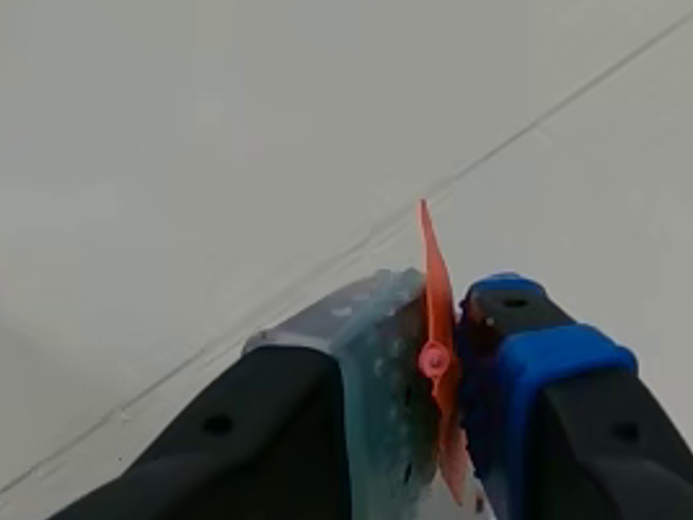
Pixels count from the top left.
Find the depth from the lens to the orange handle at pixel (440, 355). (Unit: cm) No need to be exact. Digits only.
12
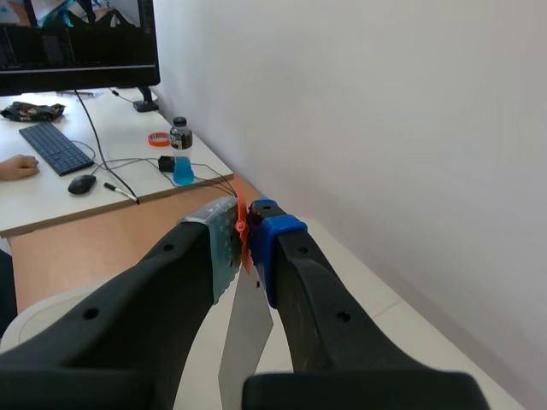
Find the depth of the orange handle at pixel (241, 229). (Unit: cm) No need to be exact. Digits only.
12
